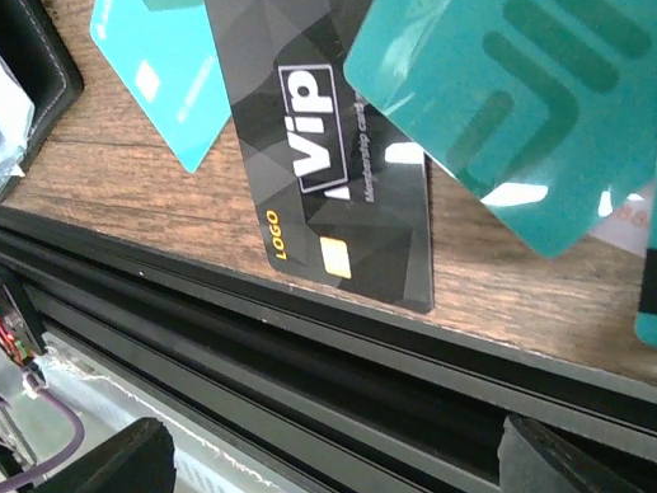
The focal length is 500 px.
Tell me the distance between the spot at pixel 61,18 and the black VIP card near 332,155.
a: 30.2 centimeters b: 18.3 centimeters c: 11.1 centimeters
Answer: c: 11.1 centimeters
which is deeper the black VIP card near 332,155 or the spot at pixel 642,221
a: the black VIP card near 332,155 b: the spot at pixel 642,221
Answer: a: the black VIP card near 332,155
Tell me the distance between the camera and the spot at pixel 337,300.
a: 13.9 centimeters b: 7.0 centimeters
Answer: a: 13.9 centimeters
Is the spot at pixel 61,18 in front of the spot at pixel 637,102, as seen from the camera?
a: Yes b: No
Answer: b: No
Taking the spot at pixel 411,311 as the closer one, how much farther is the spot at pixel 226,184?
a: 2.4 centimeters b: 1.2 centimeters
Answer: a: 2.4 centimeters
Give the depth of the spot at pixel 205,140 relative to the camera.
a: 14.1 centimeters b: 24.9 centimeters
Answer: a: 14.1 centimeters
